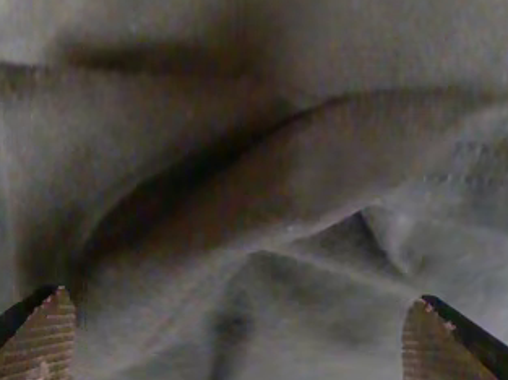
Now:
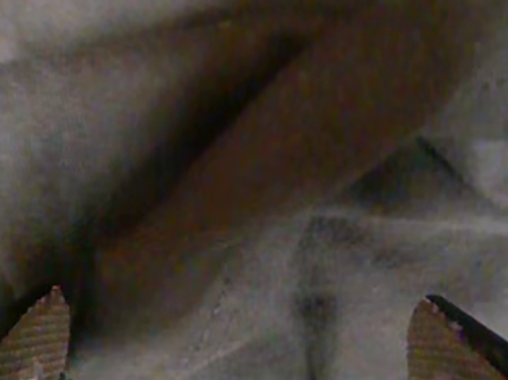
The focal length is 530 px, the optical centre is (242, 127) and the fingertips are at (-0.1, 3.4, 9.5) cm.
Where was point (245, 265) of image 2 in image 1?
[206, 281]
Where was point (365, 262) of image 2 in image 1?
[282, 296]
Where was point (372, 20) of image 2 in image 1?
[361, 110]
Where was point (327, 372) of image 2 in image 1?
out of view
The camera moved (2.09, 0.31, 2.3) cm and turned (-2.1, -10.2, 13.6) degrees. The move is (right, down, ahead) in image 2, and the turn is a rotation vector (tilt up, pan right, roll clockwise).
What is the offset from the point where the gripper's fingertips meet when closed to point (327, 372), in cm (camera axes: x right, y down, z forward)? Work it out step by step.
Match in image 1: out of view, so can't triangulate
Depth ≈ 14.6 cm
Right of the camera = (x - centre x) * depth / focal length = (327 - 242) * 14.6 / 530 = 2.3 cm
Down from the camera = (y - centre y) * depth / focal length = (372 - 127) * 14.6 / 530 = 6.7 cm
Offset = (right, down, depth) - fingertips = (2.3, 6.7, 14.6) - (-0.1, 3.4, 9.5) = (2.4, 3.3, 5.1) cm
Is that point where the fingertips would close? no
